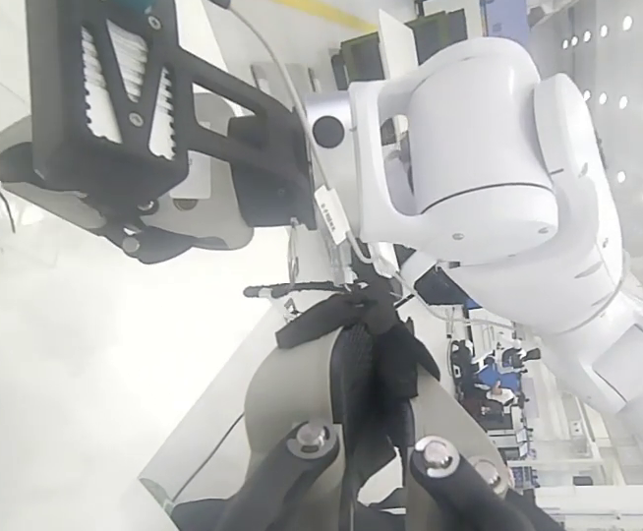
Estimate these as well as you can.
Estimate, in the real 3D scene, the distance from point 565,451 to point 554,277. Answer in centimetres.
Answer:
~536.3 centimetres
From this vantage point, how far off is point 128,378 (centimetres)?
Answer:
~37.5 centimetres
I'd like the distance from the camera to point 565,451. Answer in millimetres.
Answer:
~4381 millimetres
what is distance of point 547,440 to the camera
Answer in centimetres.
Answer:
~430.9 centimetres
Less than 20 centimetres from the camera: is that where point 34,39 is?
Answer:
Yes
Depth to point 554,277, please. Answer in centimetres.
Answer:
~25.9 centimetres
